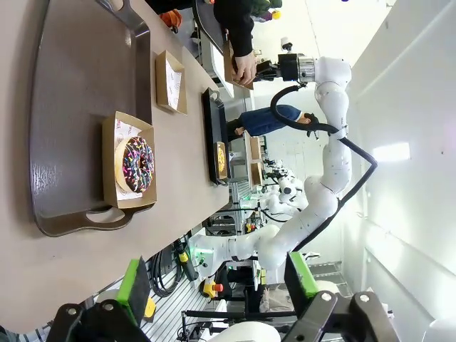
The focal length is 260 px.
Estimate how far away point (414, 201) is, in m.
2.265
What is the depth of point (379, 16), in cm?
306.4
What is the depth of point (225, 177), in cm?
108.1
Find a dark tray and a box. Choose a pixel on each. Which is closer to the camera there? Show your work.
Dark tray: at (212, 105), depth ≈ 103.6 cm
Box: at (149, 195), depth ≈ 45.9 cm
Compare the depths: 45.9 < 103.6
Closer to the camera: box
